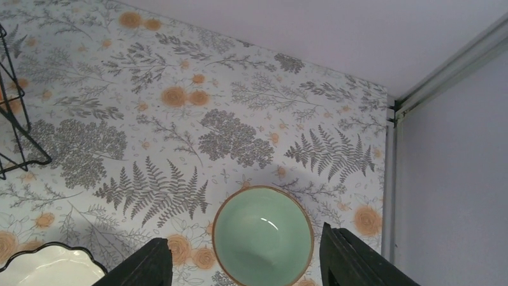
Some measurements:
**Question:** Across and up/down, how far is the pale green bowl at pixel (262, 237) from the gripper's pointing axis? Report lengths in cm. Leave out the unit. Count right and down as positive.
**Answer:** [2.4, 17.9]

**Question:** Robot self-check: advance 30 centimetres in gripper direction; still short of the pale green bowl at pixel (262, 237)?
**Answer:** no

